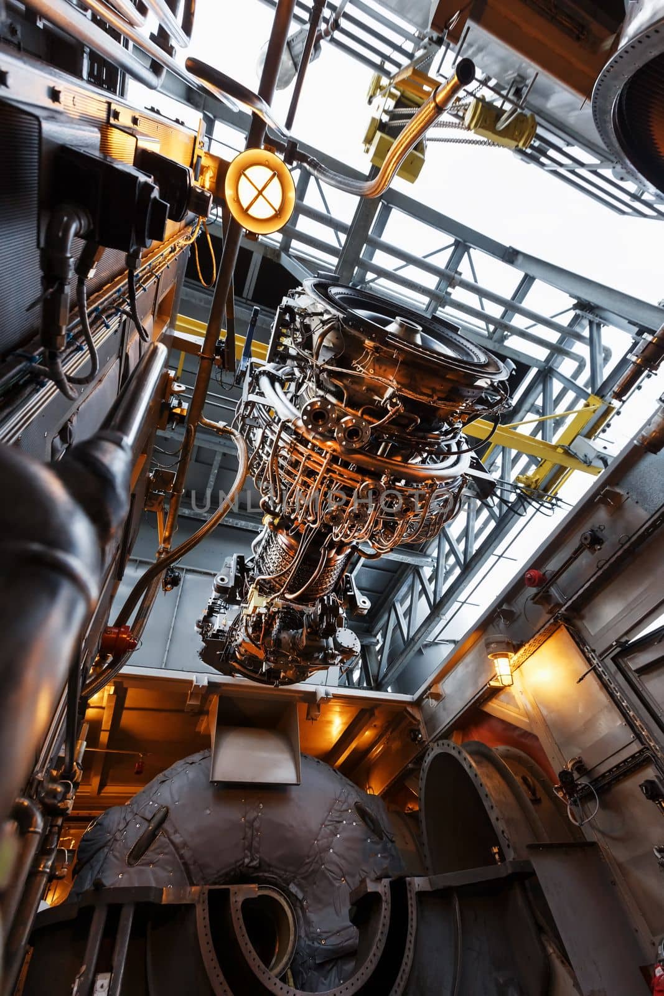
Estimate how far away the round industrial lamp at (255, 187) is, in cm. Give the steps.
Endpoints: (259, 149), (259, 236)
Actual span ≈ 32.7 cm
Span in the image = 236 − 149 = 87 px
Focal length ≈ 490 px
Distance = focal length × actual span / span in the image = 490 × 32.7 / 87 = 184.2 cm
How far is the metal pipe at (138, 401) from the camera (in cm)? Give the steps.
Endpoints: (167, 347), (116, 434)
Actual span ≈ 17.4 cm
Span in the image = √((167 − 116)² + (434 − 347)²) = 101 px
Distance = focal length × actual span / span in the image = 490 × 17.4 / 101 = 84.4 cm
